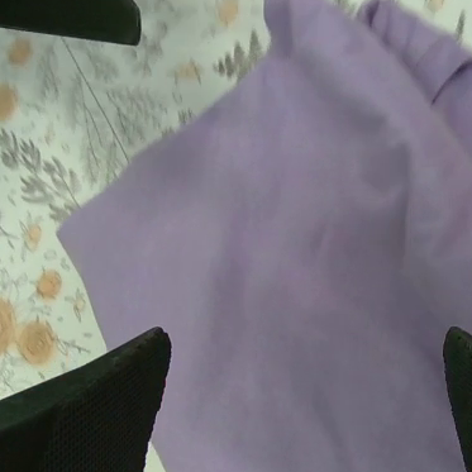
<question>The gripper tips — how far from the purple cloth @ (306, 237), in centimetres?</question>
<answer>12 cm</answer>
